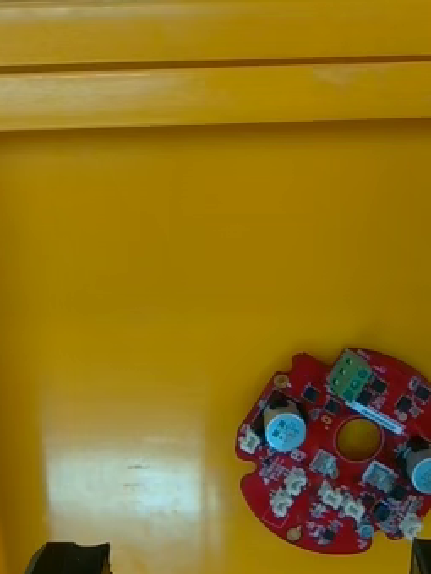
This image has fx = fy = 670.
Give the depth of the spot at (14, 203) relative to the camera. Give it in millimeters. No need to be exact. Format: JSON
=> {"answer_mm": 255}
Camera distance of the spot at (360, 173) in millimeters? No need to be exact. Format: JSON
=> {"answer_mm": 244}
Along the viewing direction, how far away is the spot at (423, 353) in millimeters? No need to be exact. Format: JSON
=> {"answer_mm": 269}
